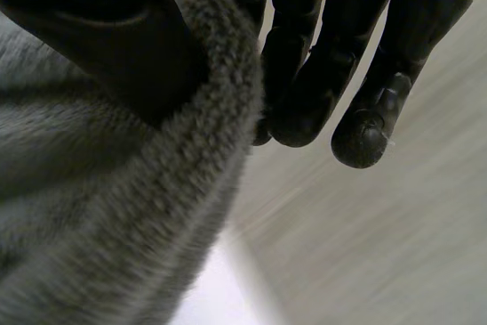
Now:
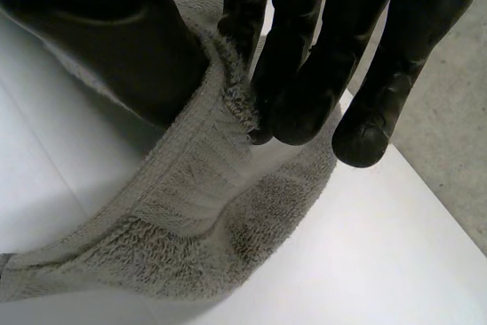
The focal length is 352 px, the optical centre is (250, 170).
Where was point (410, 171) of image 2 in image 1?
out of view
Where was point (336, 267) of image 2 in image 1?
out of view
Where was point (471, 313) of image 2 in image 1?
out of view
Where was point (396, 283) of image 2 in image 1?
out of view
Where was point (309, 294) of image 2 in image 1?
out of view
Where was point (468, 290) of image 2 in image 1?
out of view
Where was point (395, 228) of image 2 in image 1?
out of view
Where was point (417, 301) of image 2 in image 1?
out of view
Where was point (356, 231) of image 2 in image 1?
out of view
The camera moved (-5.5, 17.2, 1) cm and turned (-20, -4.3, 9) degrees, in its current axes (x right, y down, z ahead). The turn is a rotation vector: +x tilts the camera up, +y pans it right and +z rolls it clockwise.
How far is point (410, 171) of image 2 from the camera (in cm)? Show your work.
In image 1: out of view, so can't triangulate
Depth by eye ~ 58.6 cm
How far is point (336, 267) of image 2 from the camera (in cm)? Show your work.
In image 1: out of view, so can't triangulate
Depth by eye ~ 30.7 cm
